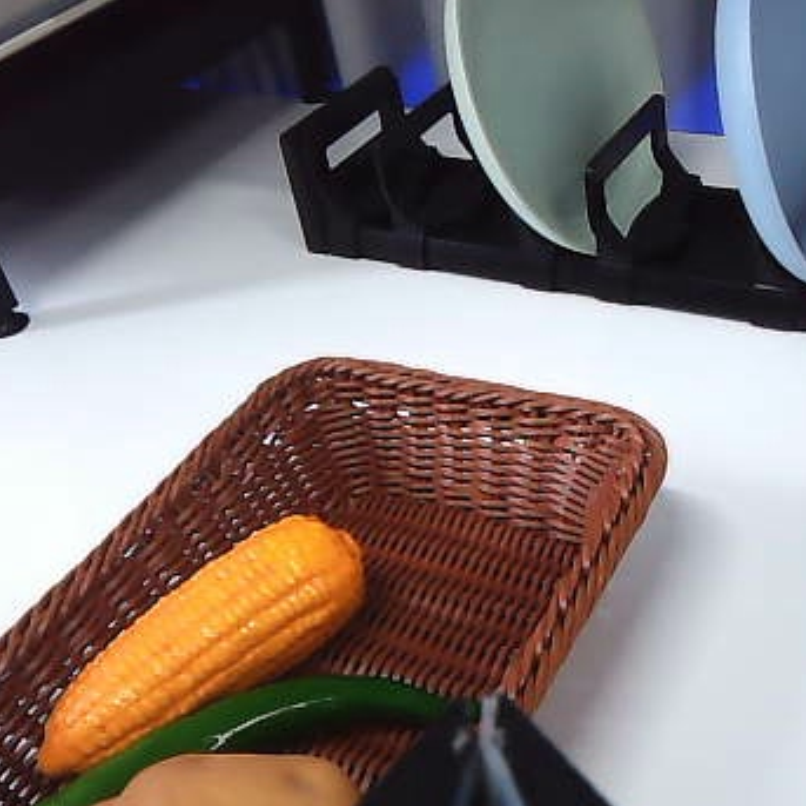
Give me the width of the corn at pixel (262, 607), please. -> 1.7 in.
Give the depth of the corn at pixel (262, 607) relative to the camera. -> 15.5 in.
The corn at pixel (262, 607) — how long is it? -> 5.3 in.
